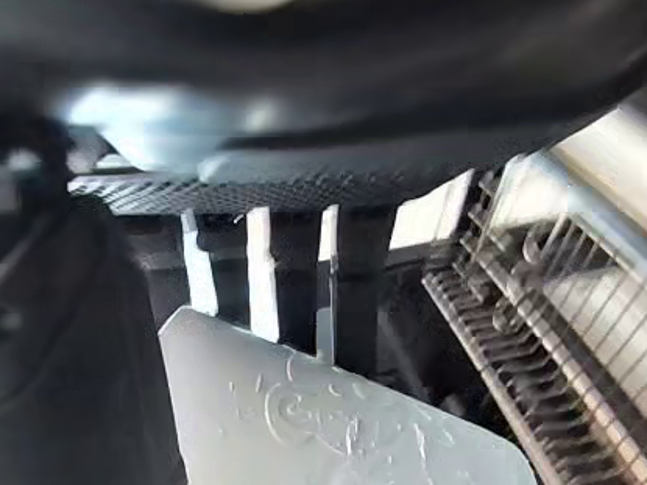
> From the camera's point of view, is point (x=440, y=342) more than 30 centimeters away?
yes
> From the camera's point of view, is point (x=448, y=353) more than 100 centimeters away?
no
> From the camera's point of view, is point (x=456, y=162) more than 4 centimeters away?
yes
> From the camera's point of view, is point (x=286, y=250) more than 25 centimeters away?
no
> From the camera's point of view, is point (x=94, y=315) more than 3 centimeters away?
yes
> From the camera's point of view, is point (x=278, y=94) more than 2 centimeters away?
yes
